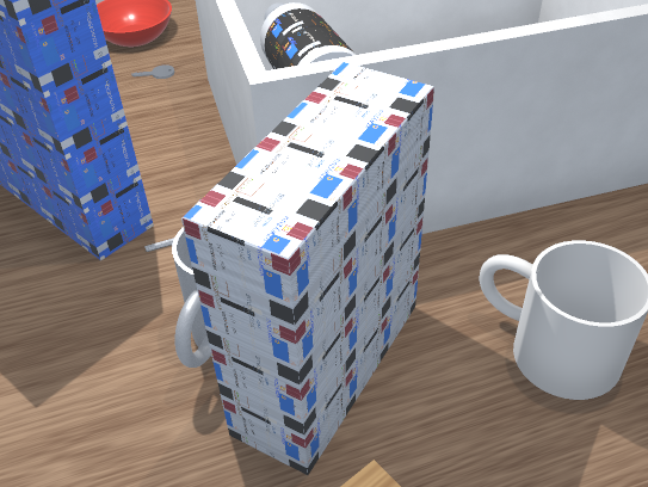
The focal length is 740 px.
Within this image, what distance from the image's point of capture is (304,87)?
0.496 meters

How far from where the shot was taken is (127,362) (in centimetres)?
53.6

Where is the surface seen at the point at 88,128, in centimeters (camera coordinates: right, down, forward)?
(-17.1, -8.4, 54.2)

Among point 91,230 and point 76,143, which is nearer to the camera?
point 76,143

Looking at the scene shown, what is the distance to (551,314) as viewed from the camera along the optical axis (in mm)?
462

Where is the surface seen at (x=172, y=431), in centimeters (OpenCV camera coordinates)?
(-10.1, 12.5, 49.3)

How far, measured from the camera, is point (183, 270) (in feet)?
1.584

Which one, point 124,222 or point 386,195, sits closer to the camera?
point 386,195

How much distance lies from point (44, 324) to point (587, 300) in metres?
0.404

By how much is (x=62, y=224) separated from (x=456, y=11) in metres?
0.481

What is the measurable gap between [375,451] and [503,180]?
0.834 ft

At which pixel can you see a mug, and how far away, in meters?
[582,293], 0.531 meters

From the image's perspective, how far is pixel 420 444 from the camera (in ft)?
1.576

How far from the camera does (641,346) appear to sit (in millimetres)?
532

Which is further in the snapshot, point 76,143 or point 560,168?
point 560,168

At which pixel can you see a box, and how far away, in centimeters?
(313, 259), 35.7 centimeters

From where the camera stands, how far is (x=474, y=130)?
563 millimetres

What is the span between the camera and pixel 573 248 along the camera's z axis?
50.4cm

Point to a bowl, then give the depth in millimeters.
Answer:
[134, 17], 897 millimeters

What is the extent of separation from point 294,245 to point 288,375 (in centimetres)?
9.2
